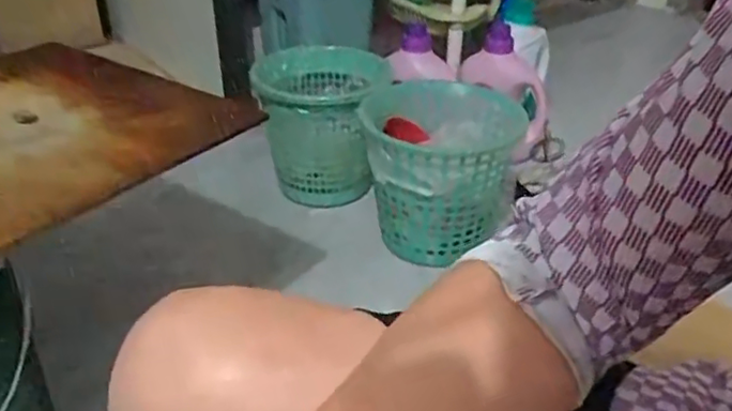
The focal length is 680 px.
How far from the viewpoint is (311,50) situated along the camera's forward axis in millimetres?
1246

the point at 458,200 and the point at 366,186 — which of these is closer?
the point at 458,200

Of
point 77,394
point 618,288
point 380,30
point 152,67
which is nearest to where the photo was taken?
point 618,288

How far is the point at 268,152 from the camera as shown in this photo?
113.3 centimetres

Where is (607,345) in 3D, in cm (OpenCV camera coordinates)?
(11.3, 6.5, 31.6)

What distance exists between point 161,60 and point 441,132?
923 mm

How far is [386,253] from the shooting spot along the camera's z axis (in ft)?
3.641

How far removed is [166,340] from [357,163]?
0.887 metres

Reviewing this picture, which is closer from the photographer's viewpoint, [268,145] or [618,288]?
[618,288]

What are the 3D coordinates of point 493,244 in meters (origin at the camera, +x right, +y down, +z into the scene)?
(0.062, 0.019, 0.329)

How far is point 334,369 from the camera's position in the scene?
32.0cm

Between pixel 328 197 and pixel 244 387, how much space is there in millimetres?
902

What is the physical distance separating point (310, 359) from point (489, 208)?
29.76 inches

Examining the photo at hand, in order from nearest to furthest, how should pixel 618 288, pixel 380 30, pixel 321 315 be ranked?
pixel 618 288 → pixel 321 315 → pixel 380 30

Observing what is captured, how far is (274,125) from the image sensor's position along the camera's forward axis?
1.099m

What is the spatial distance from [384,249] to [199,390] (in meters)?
0.805

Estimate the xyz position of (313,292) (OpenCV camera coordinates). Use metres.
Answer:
(-0.088, 0.144, 1.121)

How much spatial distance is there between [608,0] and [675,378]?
182.7cm

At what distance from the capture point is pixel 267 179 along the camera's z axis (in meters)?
1.163

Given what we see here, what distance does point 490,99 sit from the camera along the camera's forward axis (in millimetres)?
1143

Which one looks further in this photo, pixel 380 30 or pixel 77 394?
pixel 380 30

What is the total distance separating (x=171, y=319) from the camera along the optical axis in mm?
333

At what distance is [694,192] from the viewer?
25.8cm
